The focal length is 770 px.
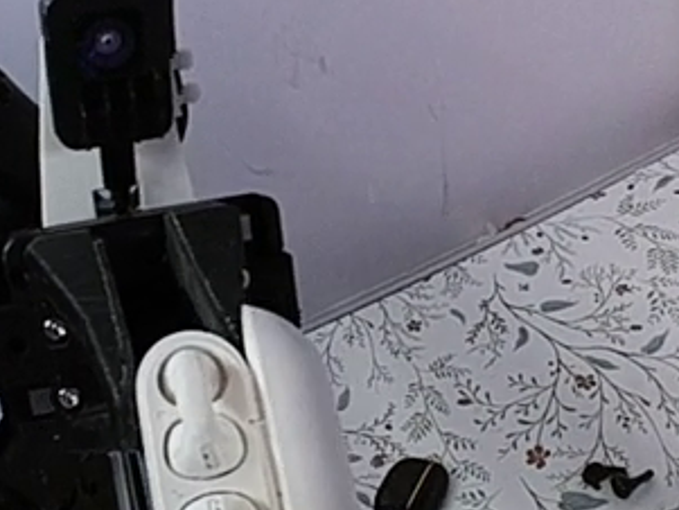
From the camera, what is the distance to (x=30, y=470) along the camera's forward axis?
444 millimetres

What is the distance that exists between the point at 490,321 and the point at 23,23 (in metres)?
0.450

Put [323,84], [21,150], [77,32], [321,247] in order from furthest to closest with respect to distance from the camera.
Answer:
[321,247] → [323,84] → [21,150] → [77,32]

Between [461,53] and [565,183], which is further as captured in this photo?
[565,183]

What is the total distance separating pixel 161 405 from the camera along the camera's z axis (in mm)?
145

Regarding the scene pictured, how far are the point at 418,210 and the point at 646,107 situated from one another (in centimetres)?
29.8

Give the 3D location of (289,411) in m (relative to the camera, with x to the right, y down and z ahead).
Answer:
(-0.009, 0.028, 0.137)

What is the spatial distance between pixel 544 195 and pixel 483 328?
0.784 ft

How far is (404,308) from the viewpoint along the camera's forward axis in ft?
2.241

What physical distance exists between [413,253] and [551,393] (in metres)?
0.264

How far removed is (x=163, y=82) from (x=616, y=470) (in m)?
0.410

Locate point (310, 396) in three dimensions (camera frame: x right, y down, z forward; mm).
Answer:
(-5, 26, 140)

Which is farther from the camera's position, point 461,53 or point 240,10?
point 461,53

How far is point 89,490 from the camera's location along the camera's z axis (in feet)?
1.812

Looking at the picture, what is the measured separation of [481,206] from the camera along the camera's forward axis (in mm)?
791

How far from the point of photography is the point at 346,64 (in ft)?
2.176

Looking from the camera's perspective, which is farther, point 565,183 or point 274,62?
point 565,183

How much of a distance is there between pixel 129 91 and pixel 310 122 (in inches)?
18.65

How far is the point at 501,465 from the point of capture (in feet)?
1.714

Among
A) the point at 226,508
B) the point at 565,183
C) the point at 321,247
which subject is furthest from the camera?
the point at 565,183

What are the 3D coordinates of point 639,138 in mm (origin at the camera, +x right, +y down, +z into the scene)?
(345, -127, 830)

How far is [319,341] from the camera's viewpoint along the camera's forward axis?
67.8 cm

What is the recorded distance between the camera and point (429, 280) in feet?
2.314
